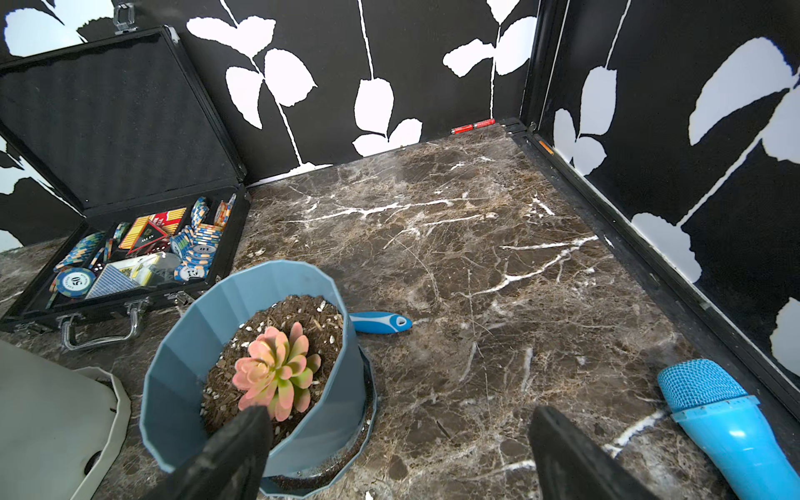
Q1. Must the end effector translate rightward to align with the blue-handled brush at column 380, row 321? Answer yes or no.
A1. No.

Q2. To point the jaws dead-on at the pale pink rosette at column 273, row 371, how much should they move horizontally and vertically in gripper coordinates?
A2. 3.4 inches to the left, then 2.6 inches down.

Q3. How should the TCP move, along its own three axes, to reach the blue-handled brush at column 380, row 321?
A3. 0.8 inches to the left, then 4.3 inches down, then 7.3 inches forward.

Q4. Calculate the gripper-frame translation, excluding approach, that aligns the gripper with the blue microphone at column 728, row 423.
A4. 8.8 inches to the right, then 3.6 inches down.

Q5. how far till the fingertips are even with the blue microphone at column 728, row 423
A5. About 2.4 inches.

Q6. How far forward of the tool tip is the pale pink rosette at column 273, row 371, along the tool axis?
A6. About 3.1 inches.

